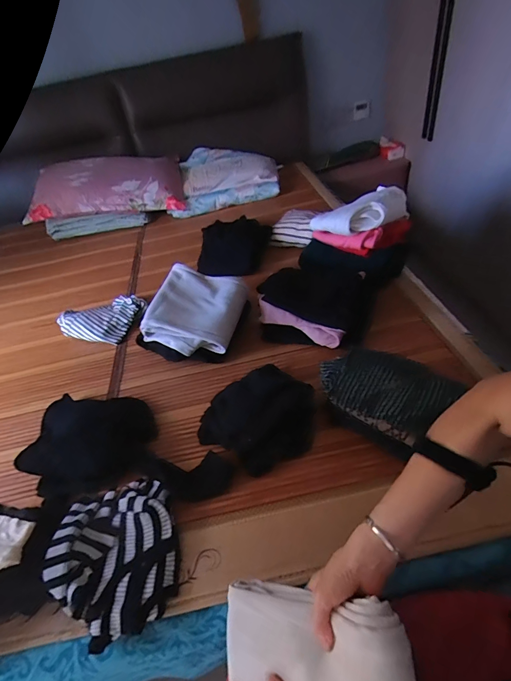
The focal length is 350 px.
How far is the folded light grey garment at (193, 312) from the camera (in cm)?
93.9
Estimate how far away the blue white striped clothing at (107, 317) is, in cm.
112.9
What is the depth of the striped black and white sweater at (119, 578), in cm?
58.4
